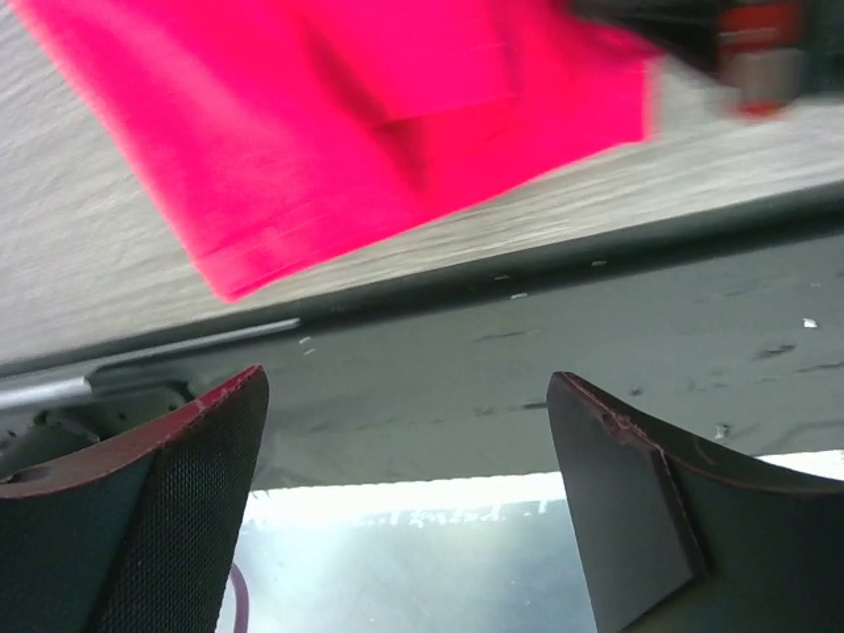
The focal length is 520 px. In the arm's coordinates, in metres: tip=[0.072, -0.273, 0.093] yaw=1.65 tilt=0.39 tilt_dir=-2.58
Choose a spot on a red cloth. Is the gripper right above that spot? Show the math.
Red cloth: at (294, 132)
Where the gripper would land: (449, 264)
Offset right in the picture ≈ -0.061 m
Offset up in the picture ≈ 0.051 m
Picture right, in the arm's axes = (cos(yaw), sin(yaw)) = (cos(1.65), sin(1.65)) = (-0.079, 0.997)
Picture up, in the arm's axes = (-sin(yaw), cos(yaw)) = (-0.997, -0.079)
Move = offset right × picture right + offset up × picture up = -0.061 × (-0.079, 0.997) + 0.051 × (-0.997, -0.079) = (-0.046, -0.065) m
Target = tip + move = (0.072, -0.273) + (-0.046, -0.065) = (0.026, -0.338) m
Distance to move = √((-0.046)² + (-0.065)²) = 0.080 m
Lined up (within 0.02 m)? 0.080 ≥ 0.02, so no
